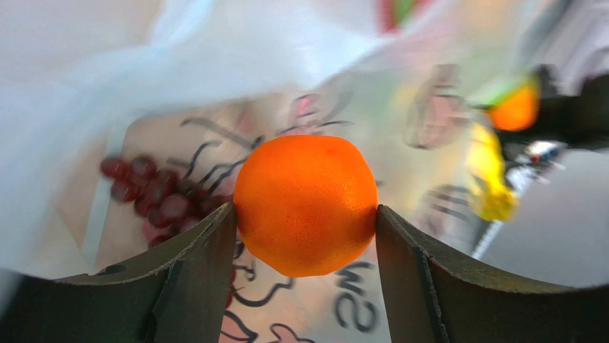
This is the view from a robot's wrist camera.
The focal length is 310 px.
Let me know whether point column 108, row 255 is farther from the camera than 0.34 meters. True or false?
False
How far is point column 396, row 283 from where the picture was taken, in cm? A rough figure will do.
11 centimeters
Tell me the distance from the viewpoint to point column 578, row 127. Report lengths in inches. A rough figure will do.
15 inches
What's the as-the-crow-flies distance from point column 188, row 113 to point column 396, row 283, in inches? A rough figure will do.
8 inches
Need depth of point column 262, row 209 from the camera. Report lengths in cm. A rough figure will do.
14 centimeters
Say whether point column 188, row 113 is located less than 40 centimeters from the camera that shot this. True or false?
True
